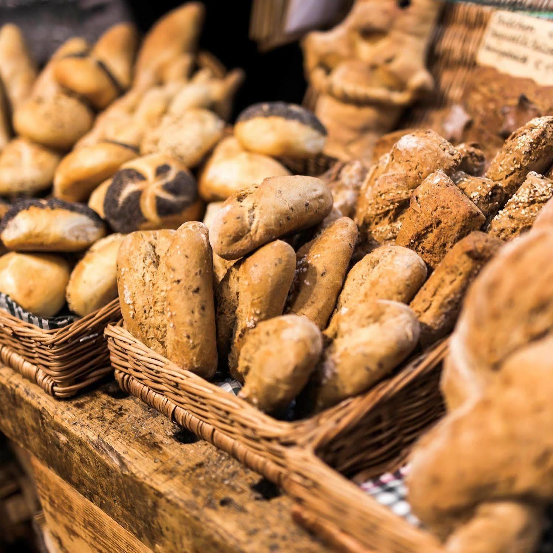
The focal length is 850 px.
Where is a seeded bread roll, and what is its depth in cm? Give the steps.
Location: (188, 301)
Opposite edges: (185, 223), (192, 372)
Span in pixels = sqrt((192 - 185)^2 + (372 - 223)^2) = 149 px
True span ≈ 13.4 cm
Distance = focal length * true span / span in pixels = 850 * 13.4 / 149 = 76.4 cm
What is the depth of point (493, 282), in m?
0.581
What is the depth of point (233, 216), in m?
0.755
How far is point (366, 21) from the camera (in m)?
1.124
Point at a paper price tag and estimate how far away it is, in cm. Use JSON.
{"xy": [537, 49], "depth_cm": 101.2}
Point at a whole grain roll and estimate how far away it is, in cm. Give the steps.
Location: (268, 214)
Opposite edges: (211, 239), (327, 189)
Span in pixels = sqrt((327 - 211)^2 + (239 - 189)^2) = 126 px
True span ≈ 11.6 cm
Distance = focal length * true span / span in pixels = 850 * 11.6 / 126 = 78.3 cm
